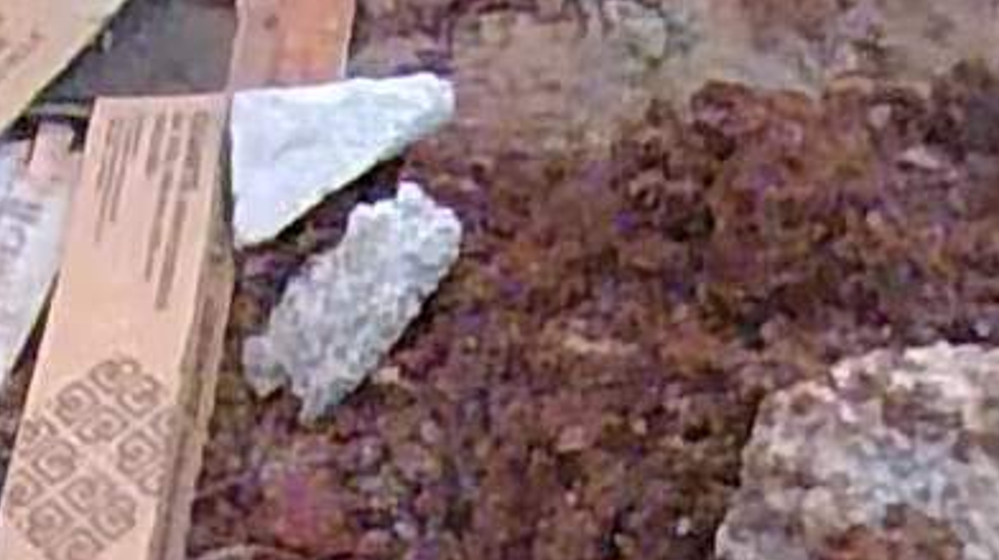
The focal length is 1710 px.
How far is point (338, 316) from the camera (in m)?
0.74
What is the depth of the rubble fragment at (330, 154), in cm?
81.5
